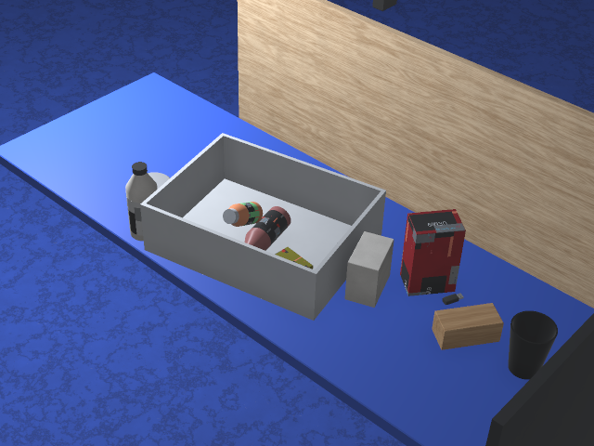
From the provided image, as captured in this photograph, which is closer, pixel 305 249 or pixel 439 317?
pixel 439 317

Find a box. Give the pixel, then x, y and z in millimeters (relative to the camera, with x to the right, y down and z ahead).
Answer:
(368,268), at (136, 87, 1824)

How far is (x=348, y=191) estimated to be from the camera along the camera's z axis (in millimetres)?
2021

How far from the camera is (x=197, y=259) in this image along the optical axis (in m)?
1.925

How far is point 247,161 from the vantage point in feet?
6.963

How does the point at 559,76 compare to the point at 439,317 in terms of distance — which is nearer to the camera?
the point at 439,317

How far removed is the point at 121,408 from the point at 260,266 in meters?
0.863

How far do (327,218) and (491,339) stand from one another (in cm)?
46.9

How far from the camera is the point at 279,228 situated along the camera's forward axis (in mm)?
2000

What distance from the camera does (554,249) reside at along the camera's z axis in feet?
7.633

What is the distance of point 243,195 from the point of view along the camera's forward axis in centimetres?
214.3

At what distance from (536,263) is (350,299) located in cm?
69.9

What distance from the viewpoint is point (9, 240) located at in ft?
9.870

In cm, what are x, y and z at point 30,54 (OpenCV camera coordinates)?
(-108.3, -68.4, 391.1)

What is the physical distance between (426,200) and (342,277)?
70.1cm

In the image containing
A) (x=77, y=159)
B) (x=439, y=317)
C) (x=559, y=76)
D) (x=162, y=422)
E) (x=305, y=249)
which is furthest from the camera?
(x=559, y=76)

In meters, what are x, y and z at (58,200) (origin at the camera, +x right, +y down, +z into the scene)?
(-0.531, -0.051, 2.143)

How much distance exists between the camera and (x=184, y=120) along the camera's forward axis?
2.379m
